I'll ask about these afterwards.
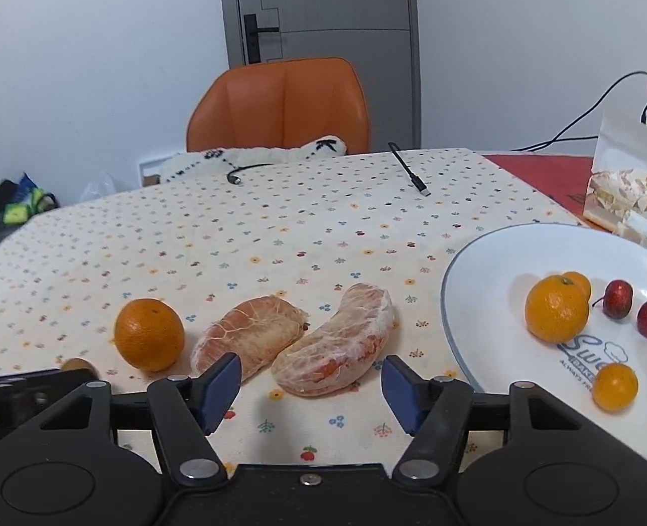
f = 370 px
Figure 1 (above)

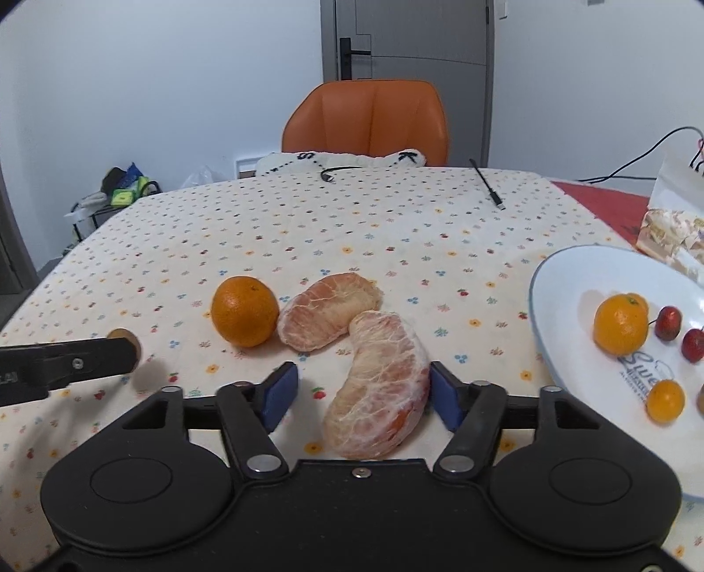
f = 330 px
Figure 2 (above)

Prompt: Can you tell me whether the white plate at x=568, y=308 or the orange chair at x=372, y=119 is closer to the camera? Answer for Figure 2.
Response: white plate

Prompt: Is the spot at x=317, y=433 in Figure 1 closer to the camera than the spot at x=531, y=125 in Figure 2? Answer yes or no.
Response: Yes

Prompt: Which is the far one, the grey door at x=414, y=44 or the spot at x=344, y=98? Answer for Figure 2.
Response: grey door at x=414, y=44

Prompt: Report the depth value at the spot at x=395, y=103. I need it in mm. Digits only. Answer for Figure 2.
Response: 797

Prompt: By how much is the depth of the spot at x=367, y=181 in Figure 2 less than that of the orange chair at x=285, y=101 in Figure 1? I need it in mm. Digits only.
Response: 454

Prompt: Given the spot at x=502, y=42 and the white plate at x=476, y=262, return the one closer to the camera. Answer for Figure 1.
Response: white plate at x=476, y=262

